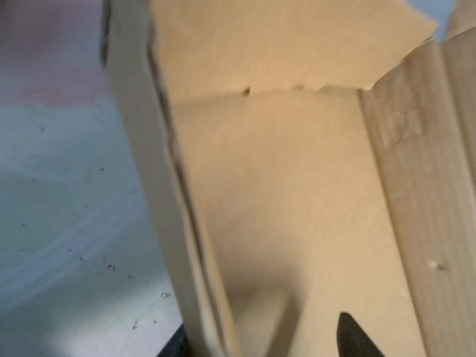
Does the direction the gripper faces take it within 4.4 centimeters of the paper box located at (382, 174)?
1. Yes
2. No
2
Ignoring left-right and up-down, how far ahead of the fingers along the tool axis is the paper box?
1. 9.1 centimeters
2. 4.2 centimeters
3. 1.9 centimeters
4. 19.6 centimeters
1
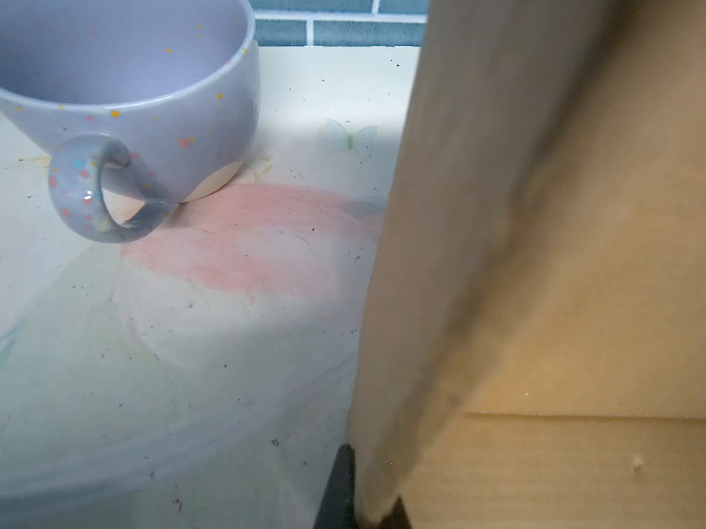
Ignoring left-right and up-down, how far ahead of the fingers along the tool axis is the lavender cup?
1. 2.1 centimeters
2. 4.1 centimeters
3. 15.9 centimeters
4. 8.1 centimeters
3
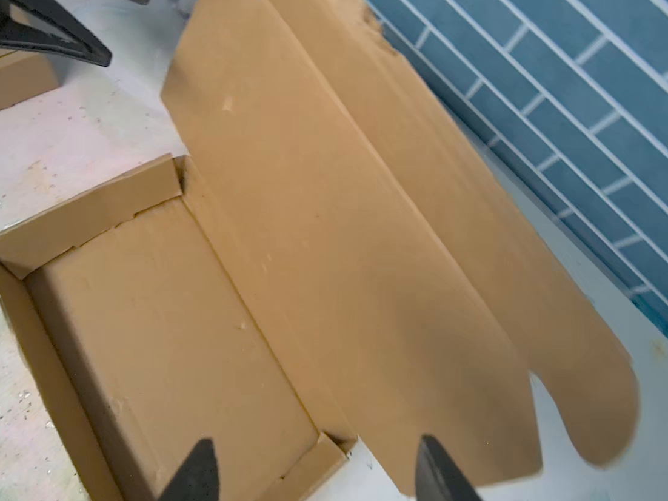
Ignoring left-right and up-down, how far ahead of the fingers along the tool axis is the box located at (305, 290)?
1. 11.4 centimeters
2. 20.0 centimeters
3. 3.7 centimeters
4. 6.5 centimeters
2
